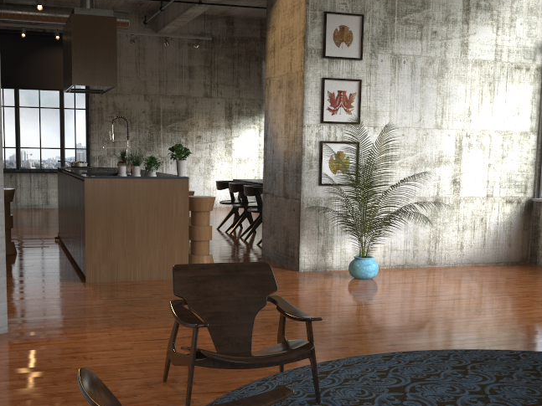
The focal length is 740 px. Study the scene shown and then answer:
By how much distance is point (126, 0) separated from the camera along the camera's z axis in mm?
18847

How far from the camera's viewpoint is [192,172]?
20.7 m

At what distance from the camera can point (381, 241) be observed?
1026 centimetres

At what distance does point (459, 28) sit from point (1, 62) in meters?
12.7

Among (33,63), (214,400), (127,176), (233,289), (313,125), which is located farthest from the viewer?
(33,63)

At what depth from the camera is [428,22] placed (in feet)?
33.6

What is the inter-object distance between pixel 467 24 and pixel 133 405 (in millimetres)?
7857

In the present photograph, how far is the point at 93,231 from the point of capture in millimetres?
8691

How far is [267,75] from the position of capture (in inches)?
433

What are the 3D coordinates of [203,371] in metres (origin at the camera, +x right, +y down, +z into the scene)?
(-0.49, 1.21, 5.28)

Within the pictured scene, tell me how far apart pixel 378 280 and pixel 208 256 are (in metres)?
2.30

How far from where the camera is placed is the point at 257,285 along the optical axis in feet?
17.1

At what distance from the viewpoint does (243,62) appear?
2102cm

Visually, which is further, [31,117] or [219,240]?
[31,117]

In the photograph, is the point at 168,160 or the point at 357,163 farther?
the point at 168,160

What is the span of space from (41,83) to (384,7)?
1179 cm

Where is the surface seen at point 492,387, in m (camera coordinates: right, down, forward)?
(1.53, 1.27, 5.06)

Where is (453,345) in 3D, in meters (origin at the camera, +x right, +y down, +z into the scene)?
(1.53, 1.19, 6.19)

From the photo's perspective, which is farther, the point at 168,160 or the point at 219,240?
the point at 168,160

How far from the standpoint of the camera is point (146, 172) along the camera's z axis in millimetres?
10732

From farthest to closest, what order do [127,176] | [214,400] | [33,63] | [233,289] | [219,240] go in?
[33,63] > [219,240] > [127,176] > [233,289] > [214,400]

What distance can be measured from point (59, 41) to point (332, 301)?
13.9m

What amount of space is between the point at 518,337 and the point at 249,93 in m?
15.5
